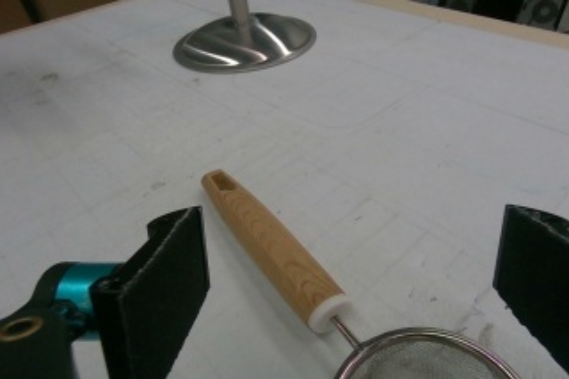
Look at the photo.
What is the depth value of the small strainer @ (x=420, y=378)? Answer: Around 0.144 m.
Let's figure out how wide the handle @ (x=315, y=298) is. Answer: Around 0.019 m.
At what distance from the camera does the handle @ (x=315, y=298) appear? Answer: Around 0.152 m.
